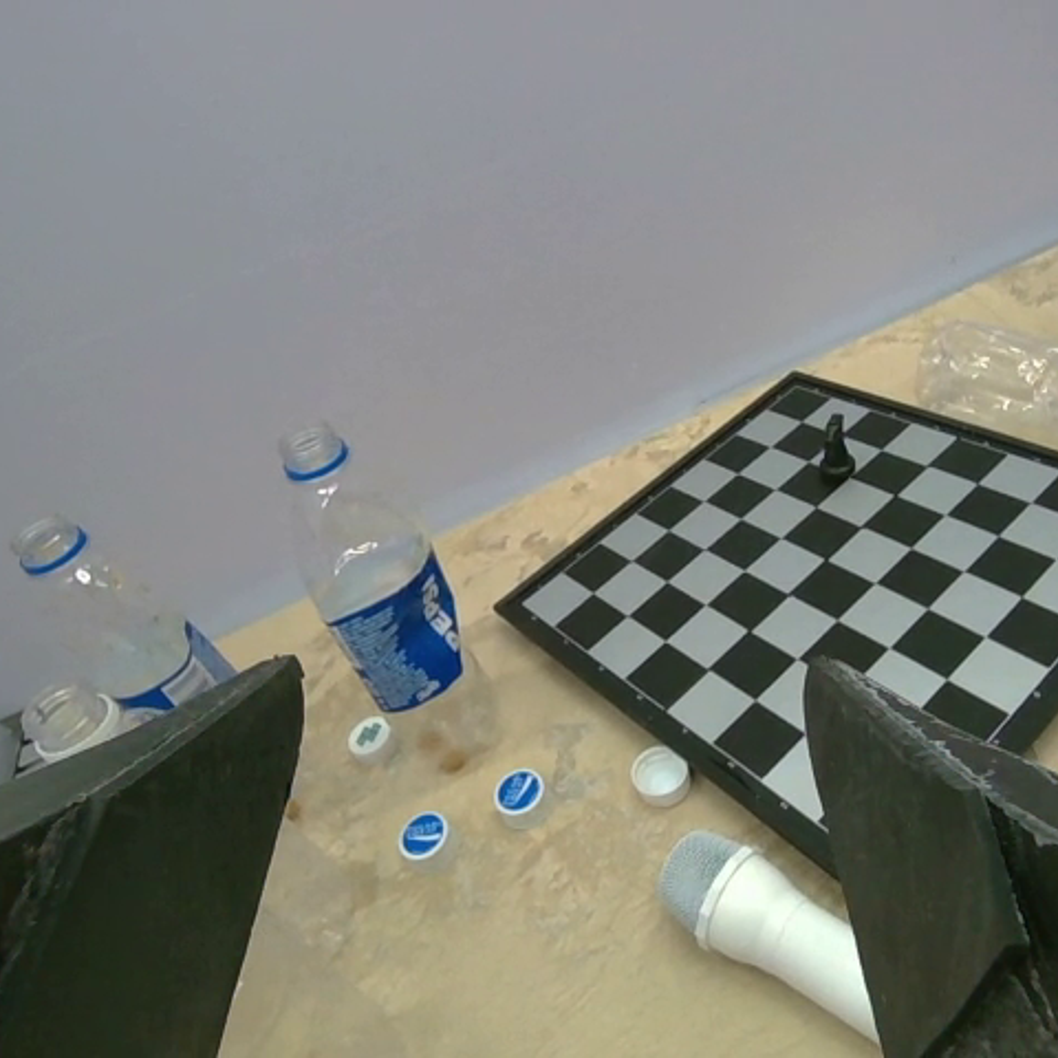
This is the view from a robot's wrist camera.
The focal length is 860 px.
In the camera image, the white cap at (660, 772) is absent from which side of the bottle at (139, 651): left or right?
left

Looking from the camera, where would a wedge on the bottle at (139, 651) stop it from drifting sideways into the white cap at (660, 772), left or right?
right

